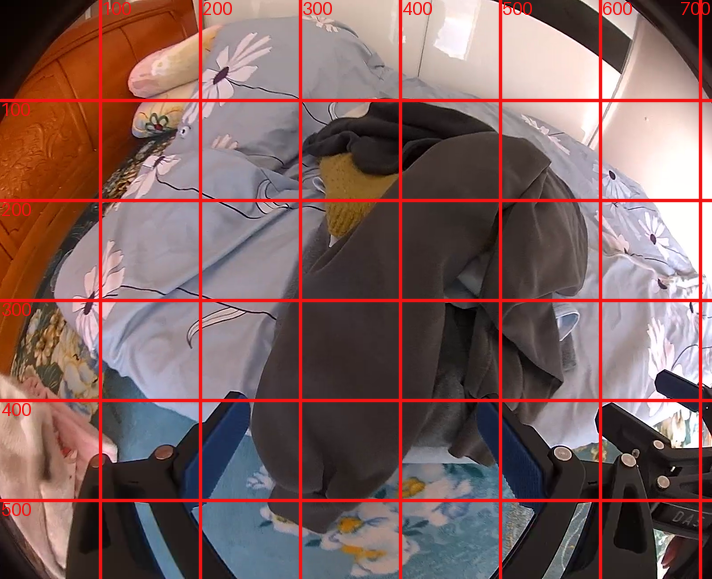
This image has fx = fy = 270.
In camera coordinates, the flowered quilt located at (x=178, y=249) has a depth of 24.8 centimeters.
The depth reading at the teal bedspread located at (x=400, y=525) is 20.3 centimeters.
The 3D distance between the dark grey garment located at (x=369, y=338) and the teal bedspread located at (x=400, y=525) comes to 19.4 centimeters.
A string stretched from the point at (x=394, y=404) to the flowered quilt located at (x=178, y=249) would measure 26.9 centimeters.
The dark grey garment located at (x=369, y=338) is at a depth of 20.5 centimeters.
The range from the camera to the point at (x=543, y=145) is 52.6 centimeters.
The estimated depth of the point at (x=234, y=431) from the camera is 8.6 centimeters.
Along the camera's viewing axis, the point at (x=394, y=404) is 19.4 centimeters out.
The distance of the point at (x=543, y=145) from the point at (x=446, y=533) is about 86.3 centimeters.
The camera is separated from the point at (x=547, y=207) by 21.6 centimeters.
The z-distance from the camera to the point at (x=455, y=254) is 19.4 centimeters.
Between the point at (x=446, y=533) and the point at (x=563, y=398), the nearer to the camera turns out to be the point at (x=446, y=533).
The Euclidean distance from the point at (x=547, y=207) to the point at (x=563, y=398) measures 20.8 centimeters.
